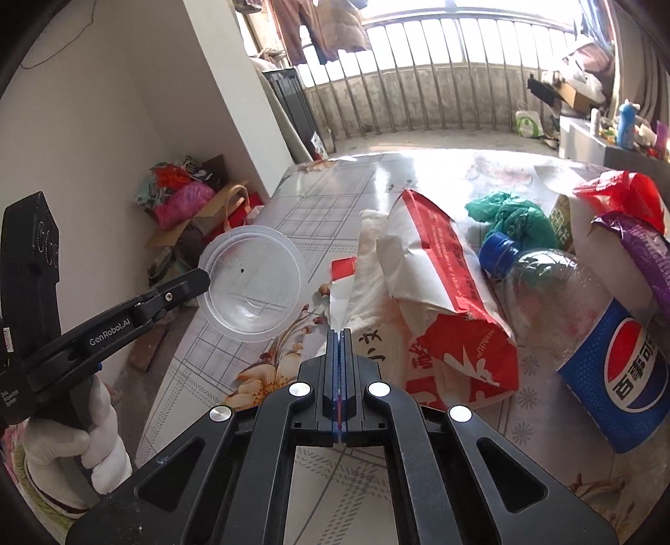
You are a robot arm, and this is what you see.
Prompt: From the spot at column 156, row 134, how far is the spot at column 472, row 105 in centimetres?
Response: Close to 223.6 centimeters.

Prompt: Find the depth of the spot at column 472, row 105. Answer in centimetres.
Response: Roughly 154.8 centimeters.

Prompt: Assess if the spot at column 407, row 297 is at a larger distance from the camera than the spot at column 175, row 121.
Response: no

Prompt: I'd like to know the distance between the spot at column 132, row 273 and the spot at column 175, row 121. Answer in centimetres.
Response: approx 79.8 centimeters

